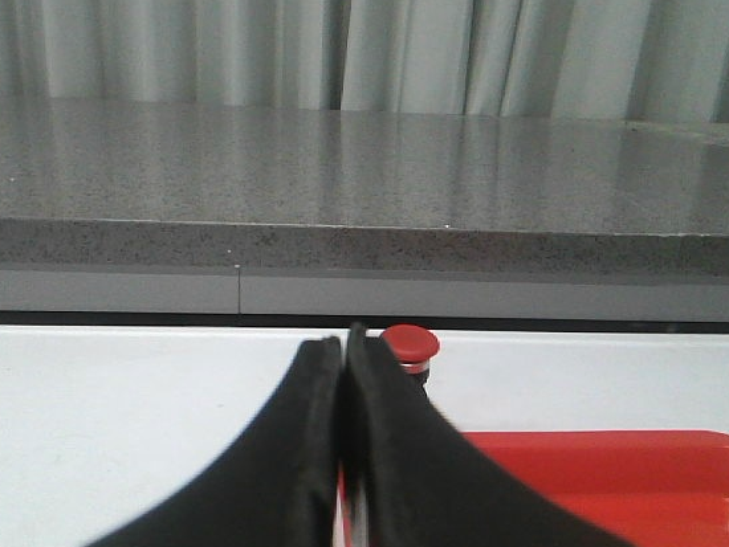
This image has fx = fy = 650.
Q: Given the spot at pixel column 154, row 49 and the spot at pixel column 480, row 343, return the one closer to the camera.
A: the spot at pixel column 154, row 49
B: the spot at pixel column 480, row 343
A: B
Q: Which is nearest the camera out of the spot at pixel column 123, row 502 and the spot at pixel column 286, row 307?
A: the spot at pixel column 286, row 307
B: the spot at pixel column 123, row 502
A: B
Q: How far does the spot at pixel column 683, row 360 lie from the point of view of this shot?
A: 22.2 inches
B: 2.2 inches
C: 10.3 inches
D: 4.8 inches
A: A
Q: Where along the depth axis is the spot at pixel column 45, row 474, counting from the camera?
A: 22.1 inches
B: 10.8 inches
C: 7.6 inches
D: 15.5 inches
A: D
